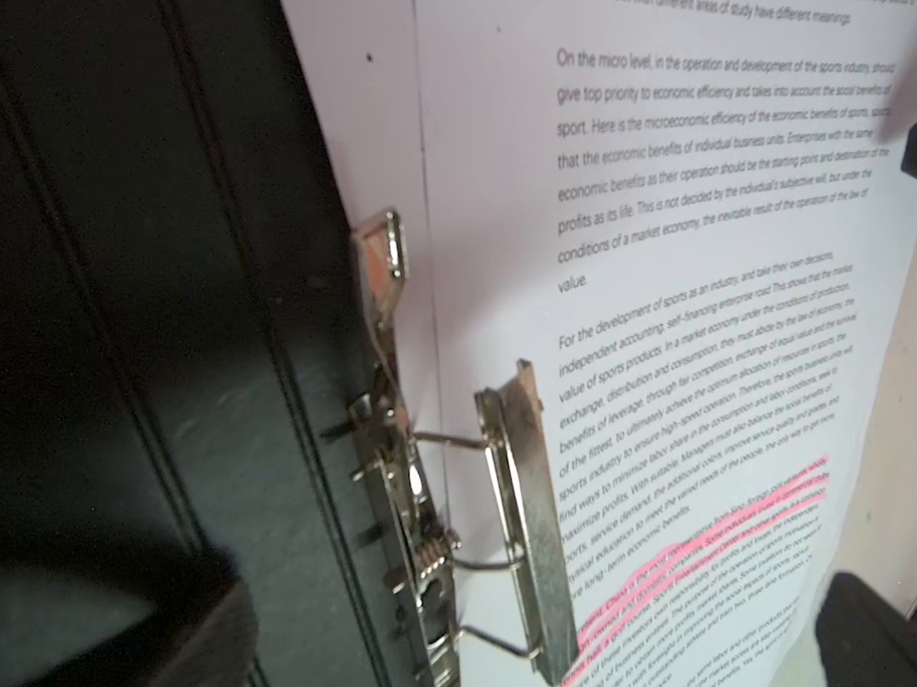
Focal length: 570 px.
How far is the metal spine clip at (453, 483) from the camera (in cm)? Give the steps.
Real size ≈ 3.5 cm
Opposite edges: (370, 497), (548, 469)
Size in the image = √((548 - 370)² + (497 - 469)²) = 180 px
Distance from the camera = focal length × real size / size in the image = 570 × 3.5 / 180 = 11.1 cm
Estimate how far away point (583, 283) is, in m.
0.137
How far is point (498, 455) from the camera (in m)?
0.100
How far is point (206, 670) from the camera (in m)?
0.082
